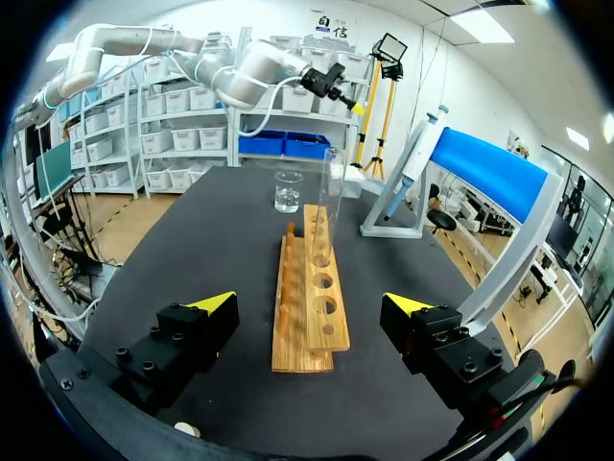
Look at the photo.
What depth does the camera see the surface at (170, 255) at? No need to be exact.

roughly 30 cm

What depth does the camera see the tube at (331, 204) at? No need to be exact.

roughly 18 cm

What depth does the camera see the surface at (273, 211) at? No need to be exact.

roughly 48 cm

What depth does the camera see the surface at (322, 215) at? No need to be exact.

roughly 19 cm

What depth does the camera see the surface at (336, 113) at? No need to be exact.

roughly 164 cm

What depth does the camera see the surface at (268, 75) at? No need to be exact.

roughly 37 cm

